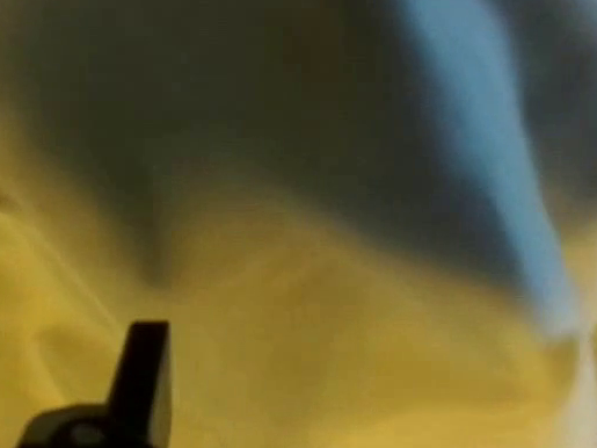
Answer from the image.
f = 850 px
distance from camera to the spot at pixel (111, 308) - 20.9 centimeters
farthest of the spot at pixel (319, 23) and the spot at pixel (270, 325) - the spot at pixel (270, 325)
the spot at pixel (122, 218) camera depth - 20.0 centimeters
the spot at pixel (56, 342) camera depth - 22.0 centimeters
